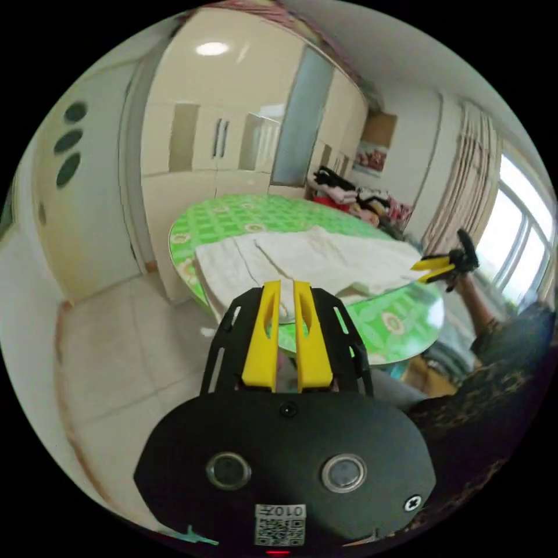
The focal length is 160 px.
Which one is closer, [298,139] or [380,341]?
[380,341]

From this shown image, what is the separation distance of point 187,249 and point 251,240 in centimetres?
17.2

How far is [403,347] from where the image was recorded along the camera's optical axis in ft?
0.899

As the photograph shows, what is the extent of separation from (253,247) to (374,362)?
1.116 feet

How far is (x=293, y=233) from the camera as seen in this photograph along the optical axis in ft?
1.636

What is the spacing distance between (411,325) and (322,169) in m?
1.741

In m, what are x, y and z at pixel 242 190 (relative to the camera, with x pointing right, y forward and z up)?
(-0.292, 1.104, 0.716)

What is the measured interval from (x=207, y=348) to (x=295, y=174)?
1680mm

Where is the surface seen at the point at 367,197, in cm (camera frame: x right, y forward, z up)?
(109.2, 171.6, 109.0)

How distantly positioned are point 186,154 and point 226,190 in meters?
0.391

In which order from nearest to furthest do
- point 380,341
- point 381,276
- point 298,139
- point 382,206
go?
point 380,341 < point 381,276 < point 298,139 < point 382,206

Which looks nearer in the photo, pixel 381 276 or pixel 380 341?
pixel 380 341

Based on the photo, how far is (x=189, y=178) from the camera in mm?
782

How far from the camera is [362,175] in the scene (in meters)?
1.986

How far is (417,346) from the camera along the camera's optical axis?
0.280 meters

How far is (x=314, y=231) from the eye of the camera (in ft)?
1.916

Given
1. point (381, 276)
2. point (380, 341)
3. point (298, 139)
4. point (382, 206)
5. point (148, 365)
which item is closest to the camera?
point (380, 341)

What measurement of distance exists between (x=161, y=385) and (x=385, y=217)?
287.8 centimetres

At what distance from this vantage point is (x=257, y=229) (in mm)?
546

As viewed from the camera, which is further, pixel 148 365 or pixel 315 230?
pixel 148 365

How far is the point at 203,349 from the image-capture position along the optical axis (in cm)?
102.2

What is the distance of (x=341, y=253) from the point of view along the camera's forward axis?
0.501 metres

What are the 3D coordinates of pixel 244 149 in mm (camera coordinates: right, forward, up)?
(-257, 895, 951)
